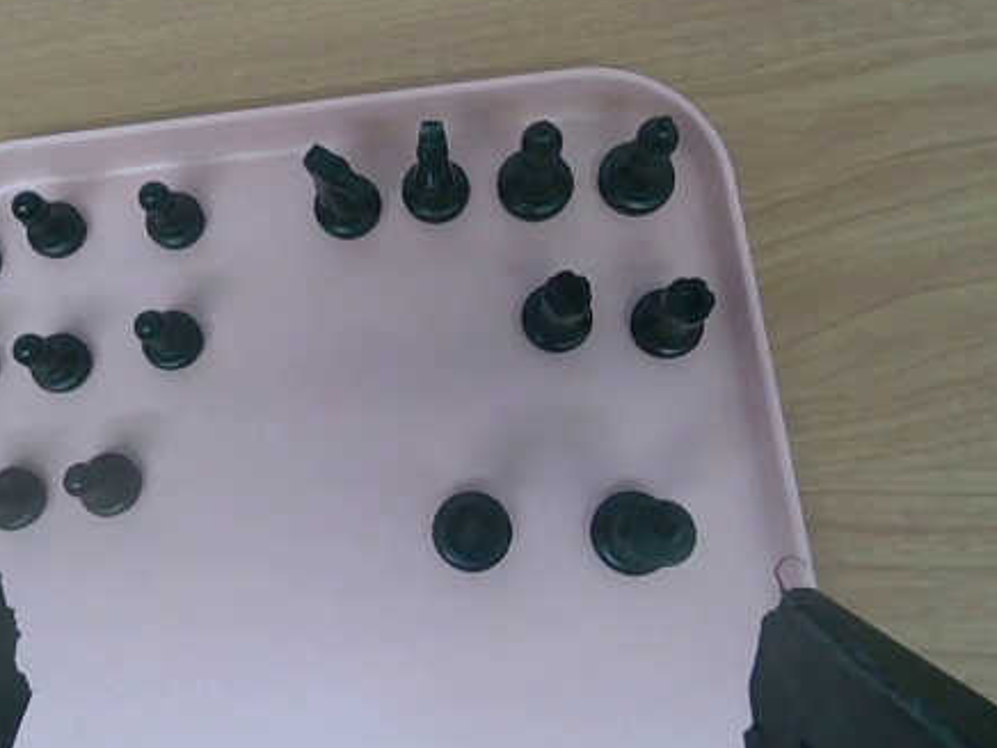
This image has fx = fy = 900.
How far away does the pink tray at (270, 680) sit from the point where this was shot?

Roughly 21.3 centimetres

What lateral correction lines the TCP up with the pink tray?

Left by 2.9 centimetres

